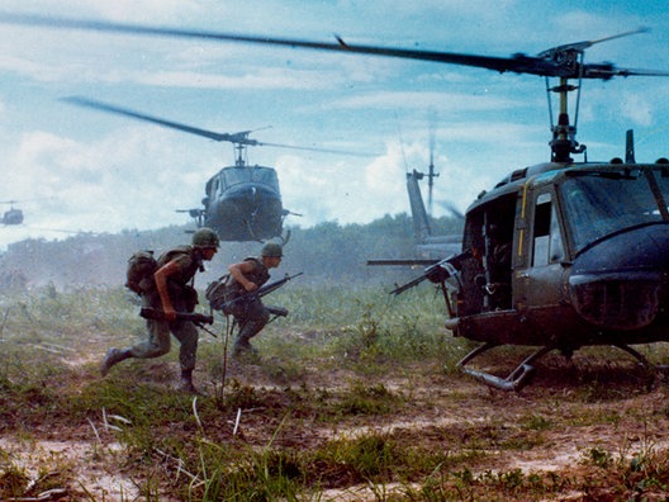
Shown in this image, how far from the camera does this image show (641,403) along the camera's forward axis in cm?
518

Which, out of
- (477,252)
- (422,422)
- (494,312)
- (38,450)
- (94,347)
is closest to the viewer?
(38,450)

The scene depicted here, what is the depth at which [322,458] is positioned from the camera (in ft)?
12.2

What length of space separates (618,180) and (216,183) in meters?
12.0

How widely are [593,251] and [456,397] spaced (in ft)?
6.02

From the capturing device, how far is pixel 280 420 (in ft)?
16.5

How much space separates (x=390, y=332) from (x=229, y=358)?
289 centimetres

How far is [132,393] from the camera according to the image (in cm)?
573

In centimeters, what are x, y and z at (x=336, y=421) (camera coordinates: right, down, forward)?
(1, 130, 502)

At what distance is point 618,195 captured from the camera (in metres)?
5.82

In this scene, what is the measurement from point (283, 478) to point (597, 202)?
389 centimetres

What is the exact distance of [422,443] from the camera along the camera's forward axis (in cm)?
430

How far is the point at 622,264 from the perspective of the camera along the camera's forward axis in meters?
5.20

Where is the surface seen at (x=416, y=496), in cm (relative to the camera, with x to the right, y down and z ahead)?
(38, 113, 306)

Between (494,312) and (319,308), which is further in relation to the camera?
(319,308)

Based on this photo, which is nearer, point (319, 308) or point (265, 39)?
point (265, 39)

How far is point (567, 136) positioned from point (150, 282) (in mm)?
4878

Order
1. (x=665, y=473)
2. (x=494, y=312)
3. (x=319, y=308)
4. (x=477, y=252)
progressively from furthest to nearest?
(x=319, y=308) → (x=477, y=252) → (x=494, y=312) → (x=665, y=473)

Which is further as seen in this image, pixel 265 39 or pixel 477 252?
pixel 477 252

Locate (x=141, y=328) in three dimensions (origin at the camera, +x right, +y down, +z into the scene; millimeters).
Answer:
(-3651, 1473, 12399)

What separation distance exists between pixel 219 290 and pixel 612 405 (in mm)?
5271

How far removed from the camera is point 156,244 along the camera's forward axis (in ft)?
121

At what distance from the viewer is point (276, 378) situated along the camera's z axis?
7435mm
